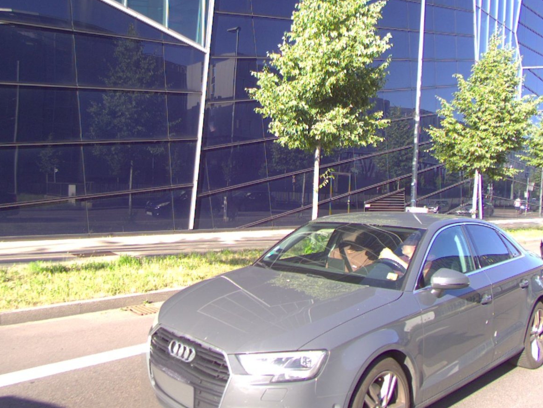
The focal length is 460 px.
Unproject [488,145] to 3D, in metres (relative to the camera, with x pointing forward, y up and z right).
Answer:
(17.53, 2.02, 7.67)

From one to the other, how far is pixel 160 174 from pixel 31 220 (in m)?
3.83

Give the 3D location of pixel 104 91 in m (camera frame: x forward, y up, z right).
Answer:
(11.61, 2.83, -4.39)

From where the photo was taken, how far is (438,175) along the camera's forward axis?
85.3 ft

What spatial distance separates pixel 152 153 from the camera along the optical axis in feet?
42.1

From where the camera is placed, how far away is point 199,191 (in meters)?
14.1

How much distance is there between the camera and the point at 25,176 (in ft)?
33.5

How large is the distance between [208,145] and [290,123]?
4664 millimetres

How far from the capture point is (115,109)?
11910 mm

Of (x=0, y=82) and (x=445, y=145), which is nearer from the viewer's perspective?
(x=0, y=82)

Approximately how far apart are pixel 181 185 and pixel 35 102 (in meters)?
4.69

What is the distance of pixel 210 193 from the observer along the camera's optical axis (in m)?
14.4

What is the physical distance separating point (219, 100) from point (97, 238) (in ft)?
19.2

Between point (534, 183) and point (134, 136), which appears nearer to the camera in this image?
point (134, 136)

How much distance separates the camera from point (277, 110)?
32.9ft

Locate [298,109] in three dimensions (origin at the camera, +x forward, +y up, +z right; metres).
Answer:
(10.32, 2.02, 0.57)

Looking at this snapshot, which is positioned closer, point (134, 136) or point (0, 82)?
point (0, 82)

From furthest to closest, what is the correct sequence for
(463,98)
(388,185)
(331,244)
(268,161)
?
1. (388,185)
2. (463,98)
3. (268,161)
4. (331,244)

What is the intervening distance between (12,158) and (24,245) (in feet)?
6.79

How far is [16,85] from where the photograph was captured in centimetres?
1002

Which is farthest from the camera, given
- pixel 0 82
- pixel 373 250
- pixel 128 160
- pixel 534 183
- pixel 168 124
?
pixel 534 183

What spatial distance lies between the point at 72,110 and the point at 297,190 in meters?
8.90

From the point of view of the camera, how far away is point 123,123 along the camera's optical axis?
12.1 metres
